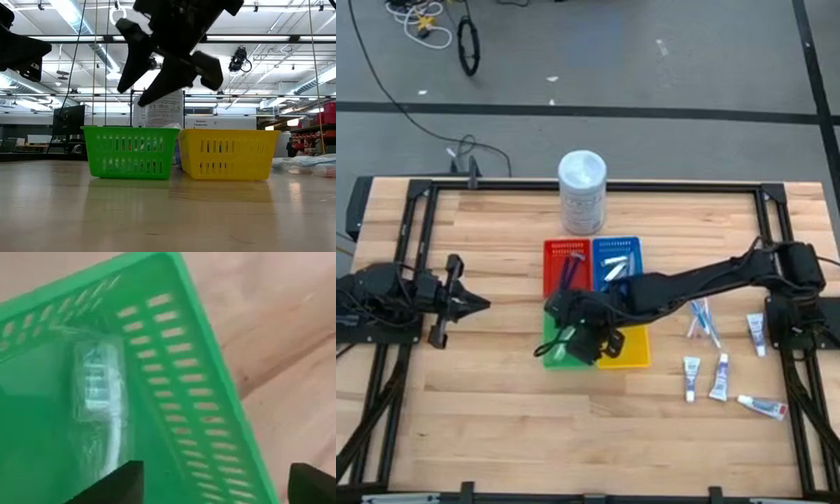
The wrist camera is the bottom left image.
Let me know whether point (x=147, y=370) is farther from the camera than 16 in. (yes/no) no
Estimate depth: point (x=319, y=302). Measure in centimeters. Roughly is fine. about 27 cm
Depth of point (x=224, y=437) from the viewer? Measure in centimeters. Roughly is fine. about 17 cm
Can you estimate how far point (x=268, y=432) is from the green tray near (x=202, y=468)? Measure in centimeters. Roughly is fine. about 7 cm
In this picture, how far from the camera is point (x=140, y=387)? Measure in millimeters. about 199 mm
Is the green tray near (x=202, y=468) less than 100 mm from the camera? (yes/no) no
